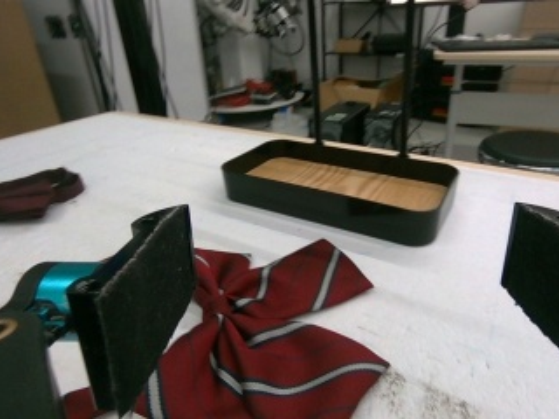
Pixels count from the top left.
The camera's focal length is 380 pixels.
**How far from point (229, 75) is point (213, 82)?
a: 1.1 feet b: 0.7 feet c: 1.7 feet d: 0.5 feet**
d

**Point (172, 56) is how far from the camera?
a: 4.0 feet b: 7.7 feet**
b

**How far is point (229, 75) from me, looking through this camera?
a: 9.9 feet b: 19.9 feet**
a

